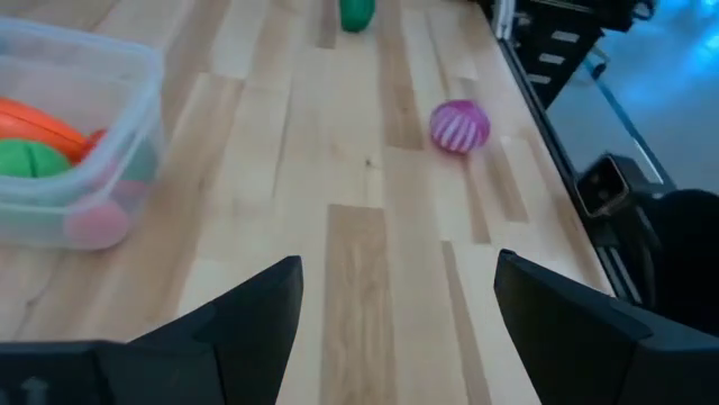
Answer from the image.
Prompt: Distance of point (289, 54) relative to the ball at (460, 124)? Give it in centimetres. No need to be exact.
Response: 21 centimeters

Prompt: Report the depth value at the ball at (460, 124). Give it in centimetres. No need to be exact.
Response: 33 centimeters

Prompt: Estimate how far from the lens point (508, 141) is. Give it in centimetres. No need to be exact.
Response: 39 centimeters

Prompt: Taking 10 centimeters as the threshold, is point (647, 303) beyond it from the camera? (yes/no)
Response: Yes

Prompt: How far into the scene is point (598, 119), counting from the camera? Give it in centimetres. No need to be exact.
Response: 215 centimeters

